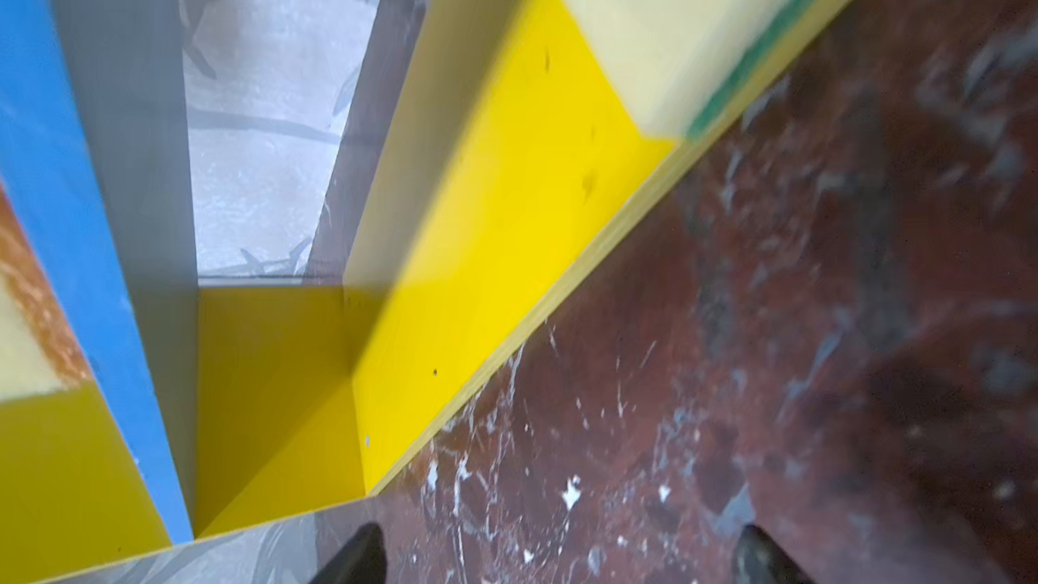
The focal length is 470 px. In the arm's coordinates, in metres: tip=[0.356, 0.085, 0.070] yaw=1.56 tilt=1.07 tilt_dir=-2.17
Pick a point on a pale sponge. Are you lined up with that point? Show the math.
Pale sponge: at (36, 353)
Where the gripper would land, going straight down: (733, 478)
Gap right in the image ≈ -0.094 m
Gap up in the image ≈ 0.034 m
Image right, in the arm's axes = (cos(yaw), sin(yaw)) = (cos(1.56), sin(1.56)) = (0.011, 1.000)
Image up, in the arm's axes = (-sin(yaw), cos(yaw)) = (-1.000, 0.011)
Move = gap right × image right + gap up × image up = -0.094 × (0.011, 1.000) + 0.034 × (-1.000, 0.011) = (-0.035, -0.094) m
Goal = tip + move = (0.356, 0.085) + (-0.035, -0.094) = (0.321, -0.009) m
Length of the move = √((-0.035)² + (-0.094)²) = 0.100 m
Lined up (within 0.02 m)? 0.100 ≥ 0.02, so no
